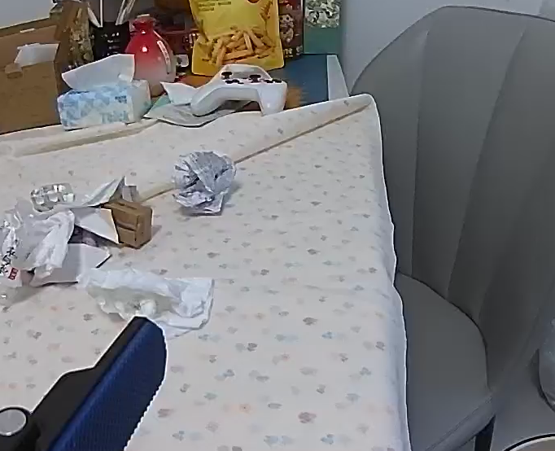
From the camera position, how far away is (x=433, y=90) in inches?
29.68

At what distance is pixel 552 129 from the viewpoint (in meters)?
0.559

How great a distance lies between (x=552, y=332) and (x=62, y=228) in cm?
100.0

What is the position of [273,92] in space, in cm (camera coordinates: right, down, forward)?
(-0.8, -19.7, 72.9)

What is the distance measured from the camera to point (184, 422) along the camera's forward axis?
11.55 inches

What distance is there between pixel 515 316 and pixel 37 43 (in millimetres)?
891

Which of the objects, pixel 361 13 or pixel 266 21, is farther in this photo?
pixel 361 13

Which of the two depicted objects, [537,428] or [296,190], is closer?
[296,190]

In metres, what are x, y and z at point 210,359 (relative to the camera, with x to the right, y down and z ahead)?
(-0.048, 0.093, 0.340)

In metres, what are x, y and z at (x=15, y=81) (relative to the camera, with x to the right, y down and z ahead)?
(-0.467, -0.232, 0.763)

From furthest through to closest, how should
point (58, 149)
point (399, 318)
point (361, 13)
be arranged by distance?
point (361, 13)
point (58, 149)
point (399, 318)

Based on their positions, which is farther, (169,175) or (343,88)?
(343,88)

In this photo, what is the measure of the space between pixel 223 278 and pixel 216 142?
25.2 cm

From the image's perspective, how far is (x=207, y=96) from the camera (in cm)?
75.7

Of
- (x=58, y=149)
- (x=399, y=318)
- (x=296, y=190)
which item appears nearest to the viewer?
(x=399, y=318)

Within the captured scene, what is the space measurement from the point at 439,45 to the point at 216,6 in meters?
0.451

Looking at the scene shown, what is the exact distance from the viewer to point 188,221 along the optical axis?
0.503 metres

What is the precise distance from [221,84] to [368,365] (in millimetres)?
563

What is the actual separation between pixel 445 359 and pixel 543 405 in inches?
22.18

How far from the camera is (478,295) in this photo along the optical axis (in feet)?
2.376

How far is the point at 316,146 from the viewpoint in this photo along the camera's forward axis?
0.638 m

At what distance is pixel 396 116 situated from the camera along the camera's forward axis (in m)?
0.790

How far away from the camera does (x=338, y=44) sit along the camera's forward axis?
3.550 feet
